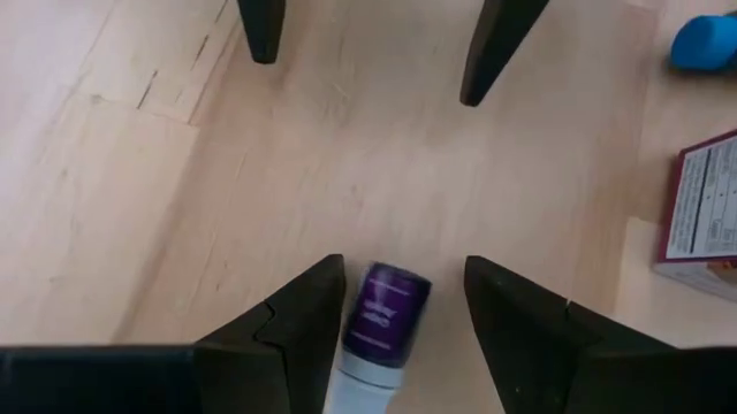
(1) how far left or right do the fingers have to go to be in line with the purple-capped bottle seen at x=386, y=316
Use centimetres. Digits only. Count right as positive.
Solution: -0.6
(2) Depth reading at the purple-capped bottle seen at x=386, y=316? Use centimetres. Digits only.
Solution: 9.0
